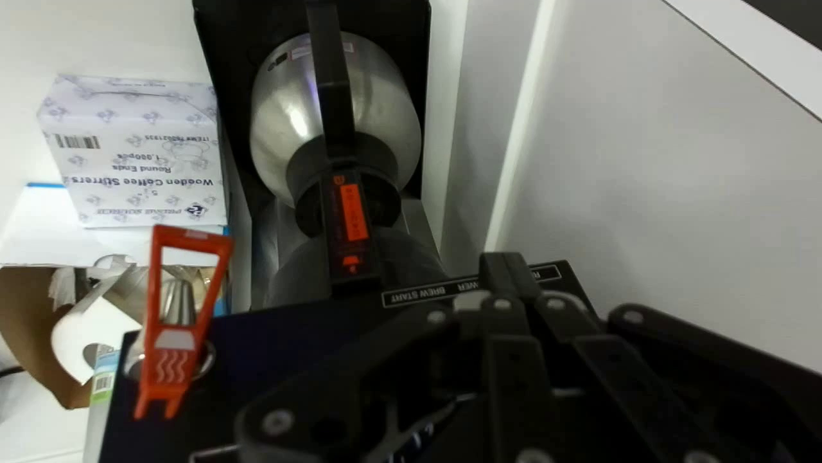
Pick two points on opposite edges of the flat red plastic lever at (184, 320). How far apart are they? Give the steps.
Physical size ≈ 6.6 cm
Endpoints: (175, 416), (193, 230)
Size in the image = √((193 - 175)² + (416 - 230)²) = 187 px
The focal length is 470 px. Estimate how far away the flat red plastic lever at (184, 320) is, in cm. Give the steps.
Depth = focal length × physical size / size in the image = 470 × 6.6 / 187 = 16.6 cm
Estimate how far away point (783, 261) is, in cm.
20.0
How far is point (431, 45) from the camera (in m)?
0.516
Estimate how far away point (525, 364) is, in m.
0.095
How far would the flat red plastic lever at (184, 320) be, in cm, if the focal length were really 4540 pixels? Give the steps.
Depth = focal length × physical size / size in the image = 4540 × 6.6 / 187 = 160.2 cm
